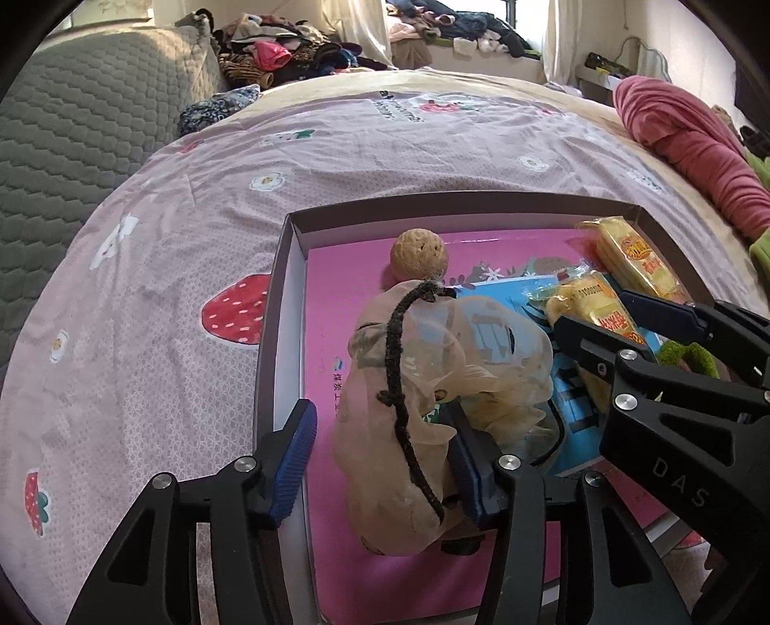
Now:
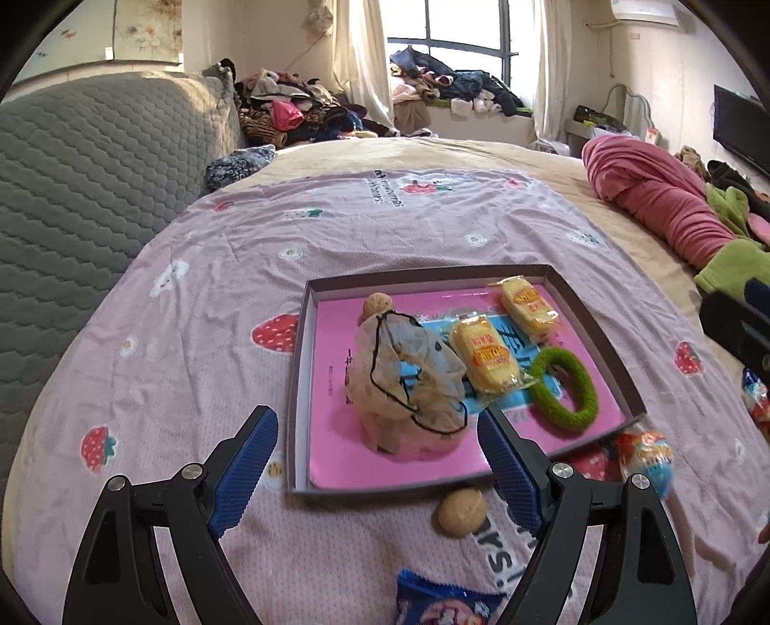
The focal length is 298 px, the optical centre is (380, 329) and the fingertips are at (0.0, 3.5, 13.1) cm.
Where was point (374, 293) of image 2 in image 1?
[410, 230]
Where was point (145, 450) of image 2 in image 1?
[77, 518]
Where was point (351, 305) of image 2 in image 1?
[366, 252]
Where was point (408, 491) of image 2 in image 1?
out of view
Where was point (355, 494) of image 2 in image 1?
out of view
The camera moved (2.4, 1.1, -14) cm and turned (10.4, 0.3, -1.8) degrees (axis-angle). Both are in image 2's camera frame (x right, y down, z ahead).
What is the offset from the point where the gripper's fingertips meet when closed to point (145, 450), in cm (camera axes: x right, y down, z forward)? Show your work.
Match in image 1: (77, 518)
Lens distortion: too large to triangulate
Estimated depth ≈ 19.4 cm
Right of the camera ≈ -21.8 cm
Down from the camera ≈ 11.2 cm
Offset = (right, down, depth) - fingertips = (-21.8, 11.2, 19.4) - (0.0, 3.5, 13.1) = (-21.8, 7.7, 6.3) cm
Between the fingers? no
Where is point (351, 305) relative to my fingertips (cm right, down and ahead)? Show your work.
Match in image 1: (366, 252)
Lens distortion: too large to triangulate
Estimated depth ≈ 33.3 cm
Right of the camera = (x - centre x) × depth / focal length = (351 - 380) × 33.3 / 298 = -3.2 cm
Down from the camera = (y - centre y) × depth / focal length = (305 - 329) × 33.3 / 298 = -2.7 cm
Offset = (right, down, depth) - fingertips = (-3.2, -2.7, 33.3) - (0.0, 3.5, 13.1) = (-3.2, -6.2, 20.2) cm
Between the fingers? no
